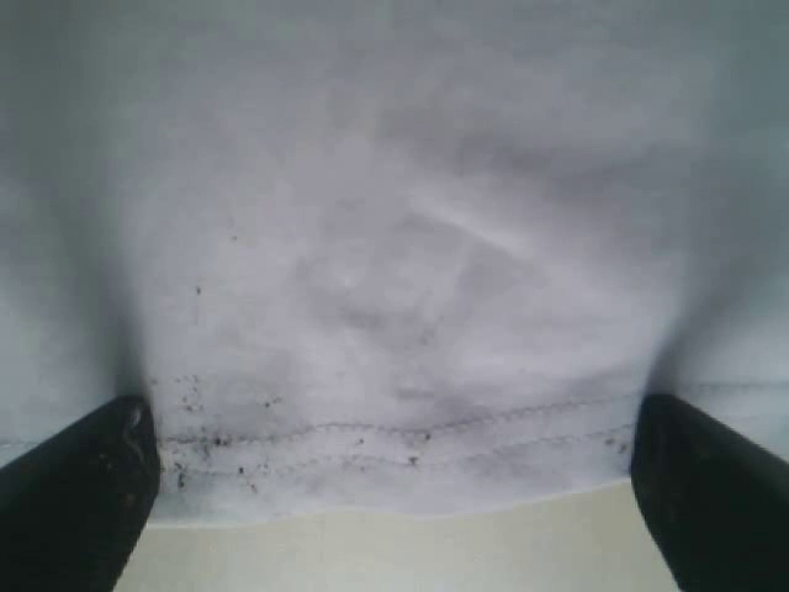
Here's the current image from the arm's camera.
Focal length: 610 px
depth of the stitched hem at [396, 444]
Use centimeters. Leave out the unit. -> 12.8
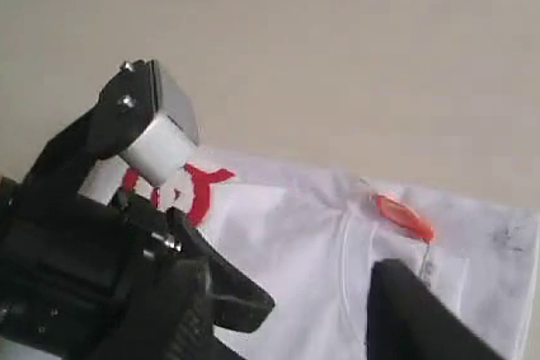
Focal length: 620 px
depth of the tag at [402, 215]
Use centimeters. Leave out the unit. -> 46.7
